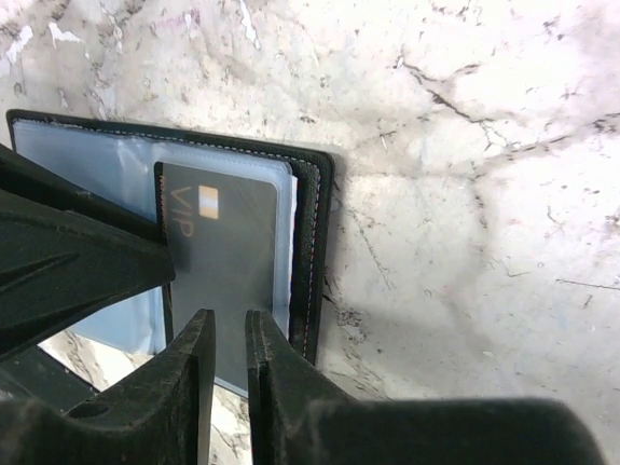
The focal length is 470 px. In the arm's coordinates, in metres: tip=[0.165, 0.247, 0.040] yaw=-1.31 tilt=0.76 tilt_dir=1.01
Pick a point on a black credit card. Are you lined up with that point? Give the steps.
Black credit card: at (217, 205)
Going straight down, the gripper lands at: (269, 294)
Error right in the image ≈ -0.021 m
Error up in the image ≈ 0.030 m
Image right, in the arm's axes = (cos(yaw), sin(yaw)) = (cos(-1.31), sin(-1.31)) = (0.258, -0.966)
Image up, in the arm's axes = (-sin(yaw), cos(yaw)) = (0.966, 0.258)
Move = error right × image right + error up × image up = -0.021 × (0.258, -0.966) + 0.030 × (0.966, 0.258) = (0.024, 0.028) m
New position = tip + move = (0.165, 0.247) + (0.024, 0.028) = (0.189, 0.275) m
Distance to move = √(0.024² + 0.028²) = 0.037 m
Lined up (within 0.02 m)? 0.037 ≥ 0.02, so no
